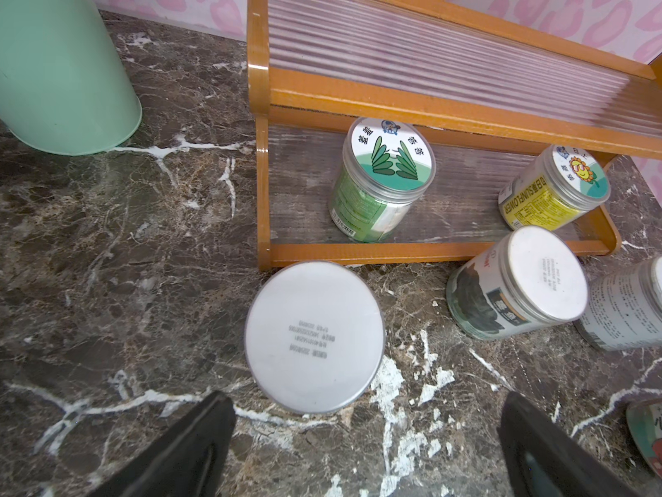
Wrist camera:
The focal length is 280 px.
I need to center on the leaf jar @ (385, 172). Shift left or right?
Answer: right
For the fingertips to meet the sunflower jar @ (556, 189), what sideways, vertical and forward/back shift is required, in inches? Count right and down and forward as positive.
Answer: (+8.4, -0.1, +9.4)
Tell me how much farther the gripper must advance to line up with the leaf jar @ (385, 172). (in inches)
Answer: 6.6
Vertical offset of the leaf jar @ (385, 172) w.r.t. gripper axis, gripper frame. (in inches) Count down as positive.
Answer: -1.5
